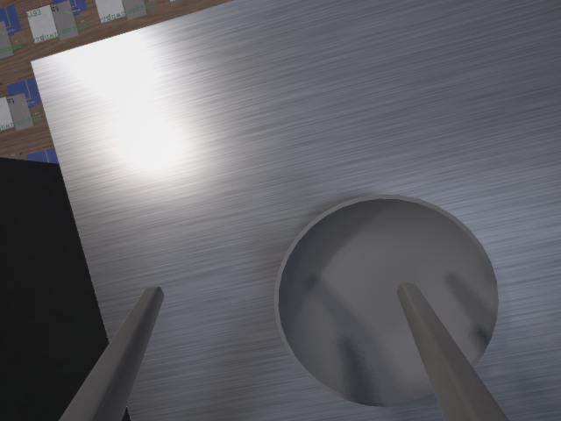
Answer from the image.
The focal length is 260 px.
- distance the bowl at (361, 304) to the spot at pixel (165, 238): 17.1cm
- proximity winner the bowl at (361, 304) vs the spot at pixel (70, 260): the bowl at (361, 304)
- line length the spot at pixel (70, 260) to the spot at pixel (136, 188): 43.9cm
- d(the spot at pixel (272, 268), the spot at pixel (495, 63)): 23.0cm
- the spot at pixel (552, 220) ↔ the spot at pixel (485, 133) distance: 8.4cm
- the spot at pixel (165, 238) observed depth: 22.3cm
